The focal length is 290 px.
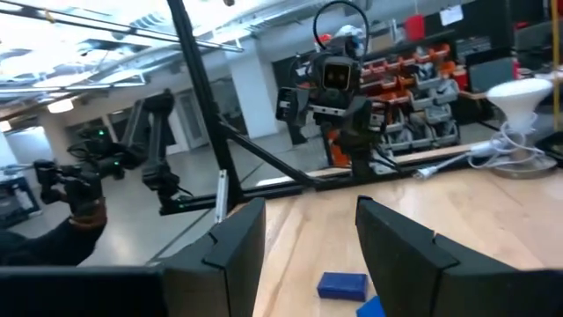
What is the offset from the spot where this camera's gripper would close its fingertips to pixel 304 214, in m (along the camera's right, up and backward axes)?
(0.040, -0.101, -0.529)

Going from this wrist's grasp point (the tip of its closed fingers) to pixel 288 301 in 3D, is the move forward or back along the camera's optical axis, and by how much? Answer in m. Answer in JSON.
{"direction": "forward", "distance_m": 0.276}

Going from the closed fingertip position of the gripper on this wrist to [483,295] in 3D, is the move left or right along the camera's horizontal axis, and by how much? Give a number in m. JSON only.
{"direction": "right", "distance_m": 0.023}

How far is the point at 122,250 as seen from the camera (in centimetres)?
281.1

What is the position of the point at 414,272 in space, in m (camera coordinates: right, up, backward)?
(0.031, -0.026, -0.066)

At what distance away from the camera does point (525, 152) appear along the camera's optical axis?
1.771ft

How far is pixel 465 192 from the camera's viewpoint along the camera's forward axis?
21.27 inches

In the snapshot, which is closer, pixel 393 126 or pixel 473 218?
pixel 473 218

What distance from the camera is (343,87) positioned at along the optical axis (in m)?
0.466

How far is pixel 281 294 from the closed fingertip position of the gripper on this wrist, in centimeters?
34.0

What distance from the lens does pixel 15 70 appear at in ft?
13.800

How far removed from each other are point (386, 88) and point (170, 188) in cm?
183.9

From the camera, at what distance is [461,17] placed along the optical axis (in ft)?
12.237

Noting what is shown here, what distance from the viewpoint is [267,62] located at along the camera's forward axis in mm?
5166

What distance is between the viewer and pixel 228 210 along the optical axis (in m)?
0.785

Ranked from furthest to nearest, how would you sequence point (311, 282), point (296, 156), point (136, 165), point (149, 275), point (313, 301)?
point (296, 156), point (136, 165), point (311, 282), point (313, 301), point (149, 275)

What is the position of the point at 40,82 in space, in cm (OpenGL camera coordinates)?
(-394.0, 128.5, -458.3)

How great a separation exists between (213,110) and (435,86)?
184.5 cm

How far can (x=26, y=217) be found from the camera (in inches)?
181.45

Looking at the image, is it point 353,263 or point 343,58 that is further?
point 343,58

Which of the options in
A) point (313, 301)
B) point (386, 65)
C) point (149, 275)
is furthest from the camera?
point (386, 65)

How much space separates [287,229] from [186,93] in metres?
5.145

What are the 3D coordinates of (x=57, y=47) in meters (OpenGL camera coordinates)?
(-3.289, 1.655, -4.111)

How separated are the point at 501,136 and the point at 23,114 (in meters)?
6.593

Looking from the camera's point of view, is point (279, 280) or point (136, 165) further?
point (136, 165)

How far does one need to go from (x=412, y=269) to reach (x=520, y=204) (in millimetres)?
528

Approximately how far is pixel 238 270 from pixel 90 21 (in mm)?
4613
